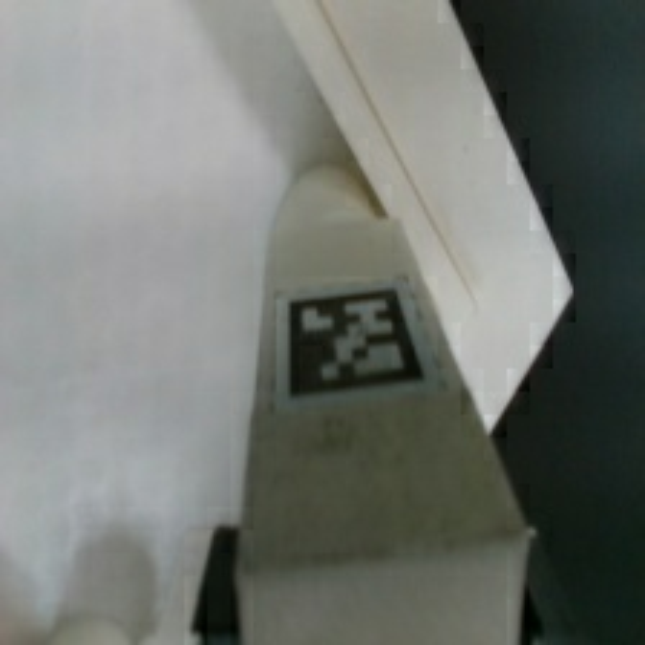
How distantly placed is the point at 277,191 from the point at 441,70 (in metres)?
0.050

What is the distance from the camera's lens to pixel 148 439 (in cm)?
14.2

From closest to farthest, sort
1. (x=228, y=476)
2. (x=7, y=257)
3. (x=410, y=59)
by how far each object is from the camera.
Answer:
(x=410, y=59) < (x=7, y=257) < (x=228, y=476)

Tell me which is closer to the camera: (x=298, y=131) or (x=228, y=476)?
(x=298, y=131)

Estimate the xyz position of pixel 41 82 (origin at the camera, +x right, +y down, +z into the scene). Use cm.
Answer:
(-7.3, -3.4, 11.6)

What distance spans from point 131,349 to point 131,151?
33mm

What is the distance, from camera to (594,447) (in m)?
0.174

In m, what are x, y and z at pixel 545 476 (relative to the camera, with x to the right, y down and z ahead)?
(0.083, 0.034, 0.174)

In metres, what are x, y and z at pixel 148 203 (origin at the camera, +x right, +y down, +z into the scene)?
(-0.050, -0.018, 0.126)

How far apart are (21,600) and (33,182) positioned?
7.9cm

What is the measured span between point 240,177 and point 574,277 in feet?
0.372

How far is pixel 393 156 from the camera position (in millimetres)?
108

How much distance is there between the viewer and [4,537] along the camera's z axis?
142 millimetres

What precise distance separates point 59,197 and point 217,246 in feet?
0.137

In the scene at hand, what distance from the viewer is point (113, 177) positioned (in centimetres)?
12.4

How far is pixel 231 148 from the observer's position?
12.7 cm

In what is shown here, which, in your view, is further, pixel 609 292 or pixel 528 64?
pixel 609 292

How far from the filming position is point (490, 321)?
0.399 feet

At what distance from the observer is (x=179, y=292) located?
0.133 meters

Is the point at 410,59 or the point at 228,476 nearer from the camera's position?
the point at 410,59

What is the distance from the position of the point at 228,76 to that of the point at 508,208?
0.248 feet

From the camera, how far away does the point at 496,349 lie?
0.124 meters

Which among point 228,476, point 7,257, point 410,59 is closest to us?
point 410,59
